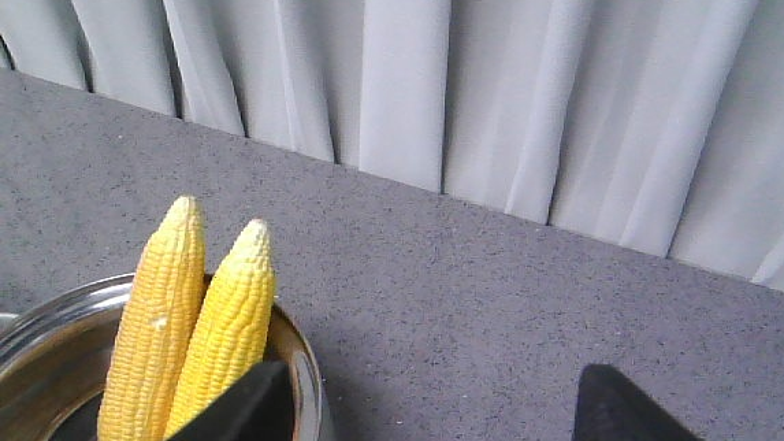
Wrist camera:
[request] Hooking the corn and towing it leftward across the picture would take it which way, toward the centre or away from the centre?
[reply] away from the centre
[request] Compared with the spot now at the image centre, does the corn slip out of the picture later or earlier when the camera turns left?
[reply] later
[request] Is it true that the pot at pixel column 56, row 347 is anywhere but the right half of the image?
[reply] yes
